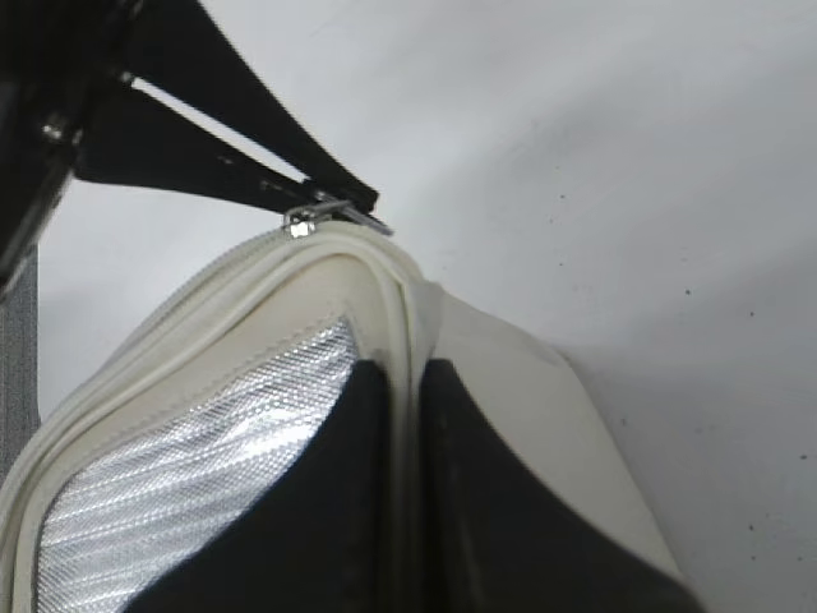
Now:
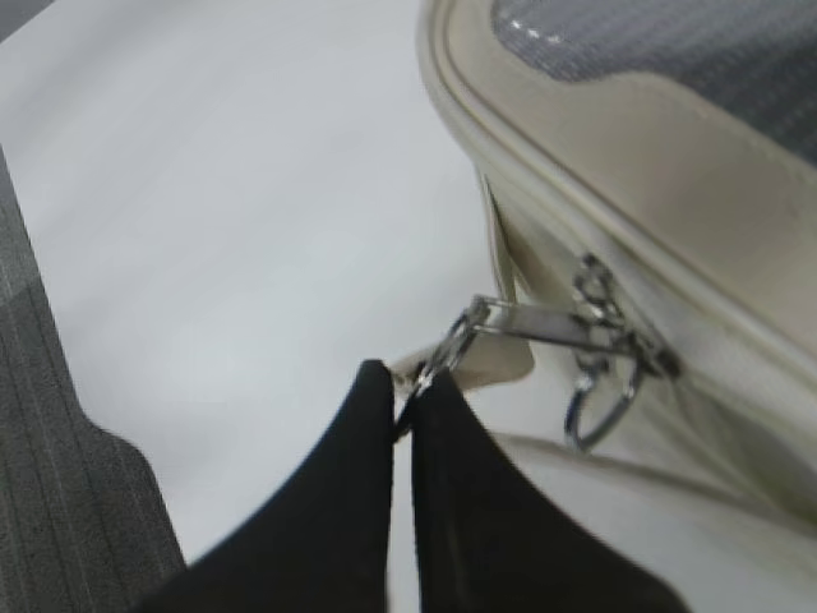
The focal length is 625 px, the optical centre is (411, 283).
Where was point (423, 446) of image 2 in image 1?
on the gripper
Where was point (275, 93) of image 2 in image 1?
[229, 218]
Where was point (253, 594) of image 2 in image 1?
on the gripper
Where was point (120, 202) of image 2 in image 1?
[106, 271]
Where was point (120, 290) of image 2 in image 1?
[86, 365]
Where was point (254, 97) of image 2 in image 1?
[215, 212]
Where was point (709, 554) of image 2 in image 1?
out of view
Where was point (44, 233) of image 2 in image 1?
[57, 270]
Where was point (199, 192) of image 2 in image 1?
[154, 297]
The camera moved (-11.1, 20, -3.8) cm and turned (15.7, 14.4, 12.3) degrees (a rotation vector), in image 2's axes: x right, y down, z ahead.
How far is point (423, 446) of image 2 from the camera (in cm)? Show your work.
In image 1: it moves with the camera, so can't triangulate
Depth by eye ≈ 9.0 cm
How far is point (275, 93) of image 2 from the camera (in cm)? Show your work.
In image 1: (229, 218)
Lens distortion: small
Without the rotation = (229, 218) rotated by (-15.7, -14.4, -12.3) degrees = (44, 458)
Shift in y = 458 − 93 = 365 px
Pixels from centre = 458 − 283 = 175 px
Depth = (focal length × move down − pixels from centre × move ahead) / shift = (625 × 20 − 175 × (-3.8)) / 365 = (12500 − (-665)) / 365 = 13165 / 365 = 36.1 cm
